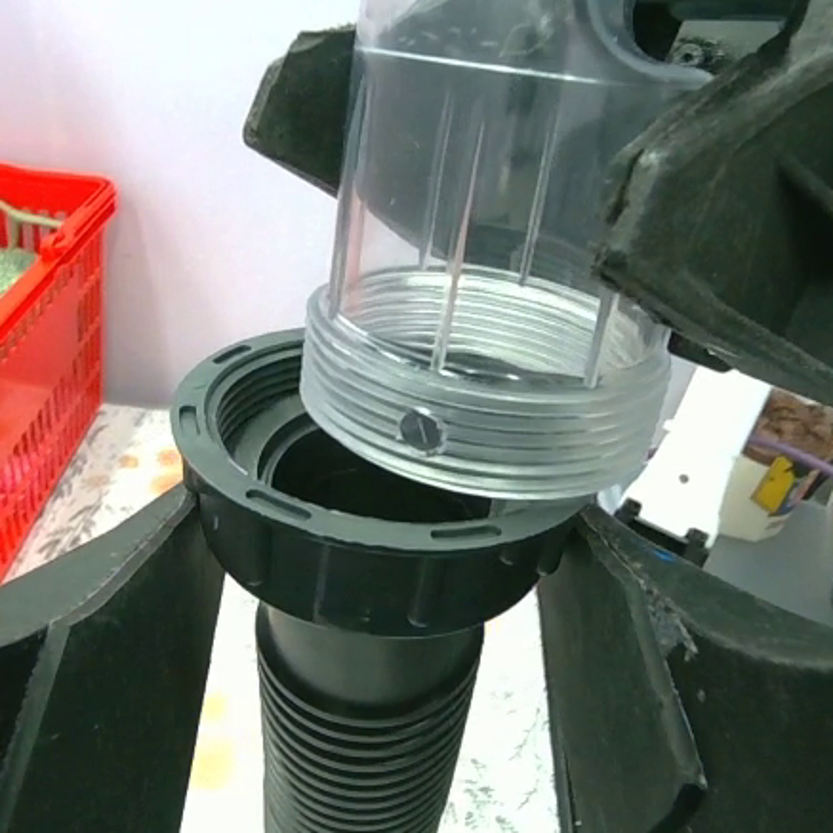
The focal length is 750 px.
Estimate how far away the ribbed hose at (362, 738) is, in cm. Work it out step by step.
Physical size ≈ 3.7 cm
Opposite edges: (264, 728), (459, 748)
Size in pixels = √((459 − 264)² + (748 − 728)²) = 196 px
Distance from the camera = focal length × physical size ÷ size in pixels = 750 × 3.7 ÷ 196 = 14.2 cm
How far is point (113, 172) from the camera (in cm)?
69.7
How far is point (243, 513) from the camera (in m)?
0.10
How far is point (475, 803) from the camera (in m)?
0.49
